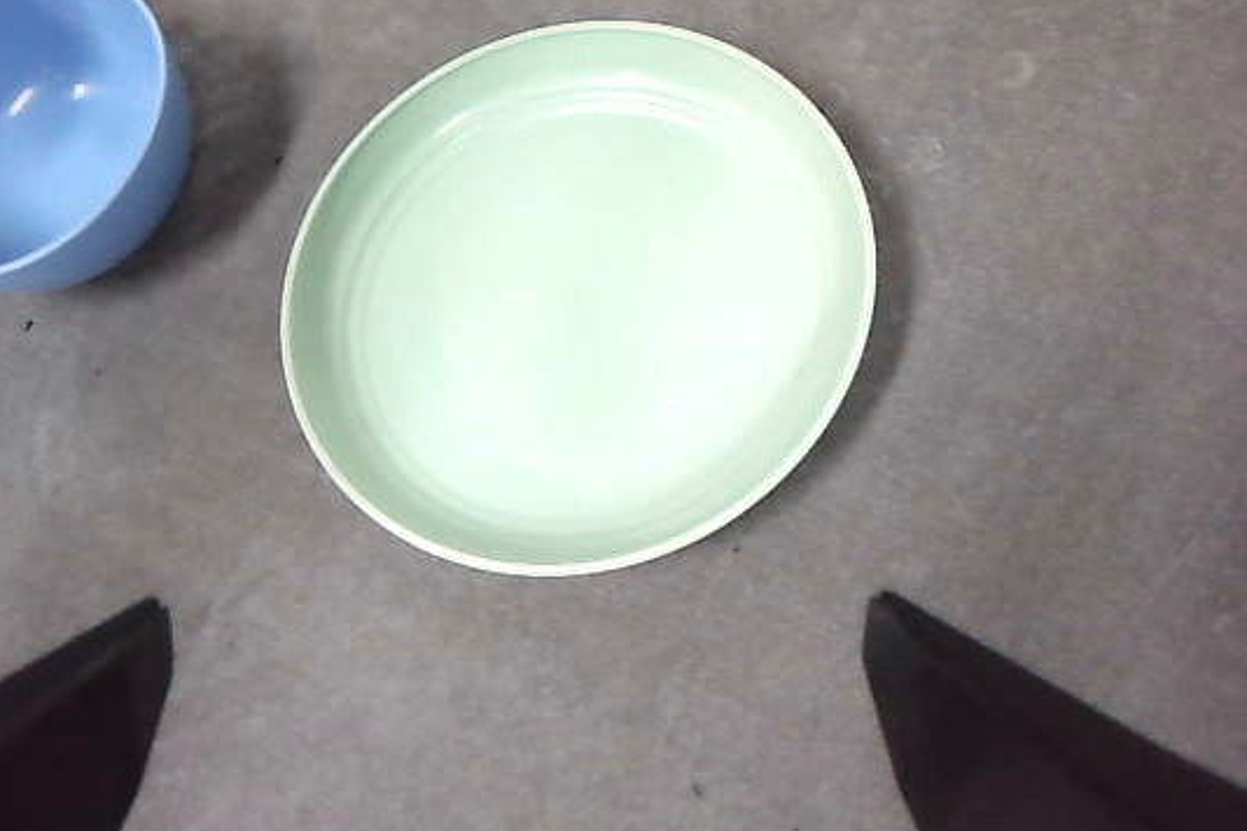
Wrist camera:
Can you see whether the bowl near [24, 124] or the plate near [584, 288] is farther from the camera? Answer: The bowl
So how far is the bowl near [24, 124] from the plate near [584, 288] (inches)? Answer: Roughly 10 in
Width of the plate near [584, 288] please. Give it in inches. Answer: Roughly 8 in
